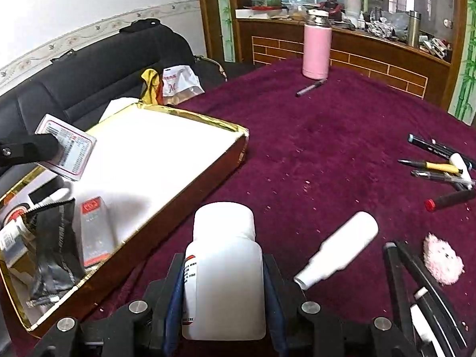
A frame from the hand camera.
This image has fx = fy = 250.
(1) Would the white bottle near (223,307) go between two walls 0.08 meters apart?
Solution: yep
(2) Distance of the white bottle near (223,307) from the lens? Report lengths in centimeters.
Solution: approximately 8.3 centimeters
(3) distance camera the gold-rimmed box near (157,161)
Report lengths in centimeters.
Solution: approximately 32.4 centimeters
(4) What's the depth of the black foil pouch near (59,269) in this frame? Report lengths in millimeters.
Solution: approximately 179 millimeters
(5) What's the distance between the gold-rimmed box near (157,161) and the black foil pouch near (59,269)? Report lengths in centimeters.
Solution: approximately 19.4 centimeters
